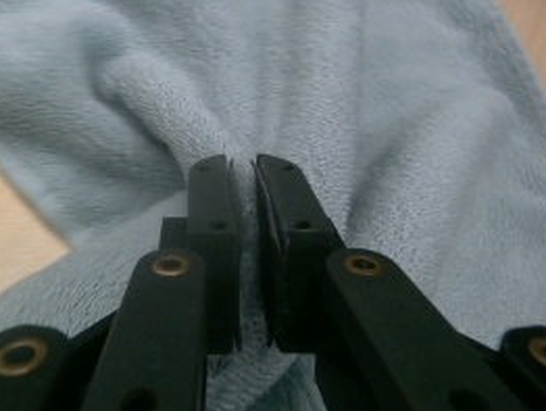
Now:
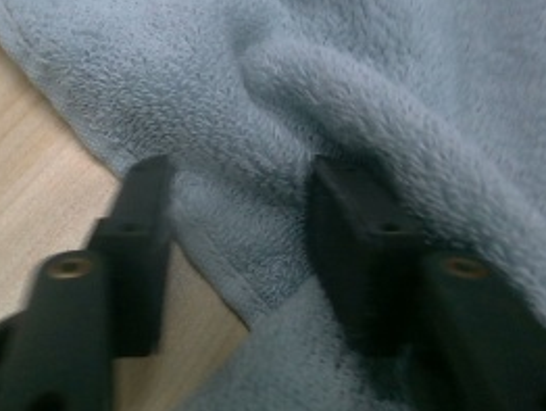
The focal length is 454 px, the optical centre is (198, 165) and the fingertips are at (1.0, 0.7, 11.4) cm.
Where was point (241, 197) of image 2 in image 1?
[89, 172]
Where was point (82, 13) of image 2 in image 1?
out of view
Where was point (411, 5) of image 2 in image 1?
[227, 16]
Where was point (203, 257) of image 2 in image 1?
[54, 216]
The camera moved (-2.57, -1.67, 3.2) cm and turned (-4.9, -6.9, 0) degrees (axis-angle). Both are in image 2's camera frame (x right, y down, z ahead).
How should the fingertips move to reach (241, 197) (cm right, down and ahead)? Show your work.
Same point in image 1: (89, 172)
Lens distortion: small
With the camera's turn undone = (89, 172) rotated by (4.9, 6.9, 0) degrees = (145, 133)
Parallax in x = 145 − 241 = -96 px
Pixels from centre = 145 − 198 = -53 px
Depth = (focal length × move right − pixels from centre × move ahead) ÷ parallax = (454 × (-2.57) − (-53) × 3.2) ÷ (-96) = (-1166.78 − (-169.6)) ÷ (-96) = -997.18 ÷ (-96) = 10.4 cm
Right of the camera = (x − centre x) × depth ÷ focal length = (241 − 198) × 10.4 ÷ 454 = 1.0 cm
Down from the camera = (y − centre y) × depth ÷ focal length = (197 − 165) × 10.4 ÷ 454 = 0.7 cm
From the fingertips = (right, down, depth) − fingertips = (1.0, 0.7, 10.4) − (1.0, 0.7, 11.4) = (0.0, 0.0, -1.0) cm
Between the fingers? yes
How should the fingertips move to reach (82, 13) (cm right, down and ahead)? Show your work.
Same point in image 1: out of view, so can't triangulate
Depth by eye ≈ 10.5 cm
Right of the camera = (x − centre x) × depth ÷ focal length = (82 − 198) × 10.5 ÷ 454 = -2.7 cm
Down from the camera = (y − centre y) × depth ÷ focal length = (13 − 165) × 10.5 ÷ 454 = -3.5 cm
From the fingertips = (right, down, depth) − fingertips = (-2.7, -3.5, 10.5) − (1.0, 0.7, 11.4) = (-3.7, -4.2, -0.9) cm
Between the fingers? no
